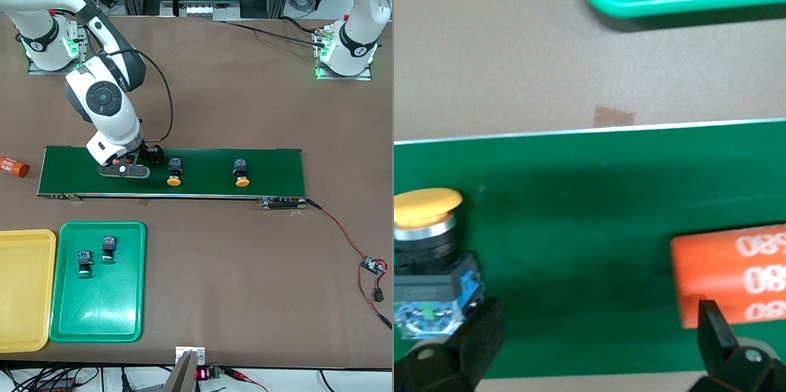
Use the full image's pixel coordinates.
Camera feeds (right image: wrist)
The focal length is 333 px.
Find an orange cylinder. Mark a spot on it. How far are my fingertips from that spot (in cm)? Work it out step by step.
Where the fingertips would meet: pixel (604, 308), depth ≈ 16.4 cm
Orange cylinder: pixel (766, 272), depth ≈ 15.6 cm
Forward = object depth - fingertip depth = 15.6 - 16.4 = -0.8 cm
Right of the fingertips ≈ 7.7 cm
Down from the fingertips ≈ -2.0 cm
Total distance = √(forward² + right² + down²) = √((-0.8)² + 7.7² + (-2.0)²) = 8.0 cm
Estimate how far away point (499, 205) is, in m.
0.185
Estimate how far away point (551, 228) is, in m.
0.187
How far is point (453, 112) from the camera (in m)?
0.245
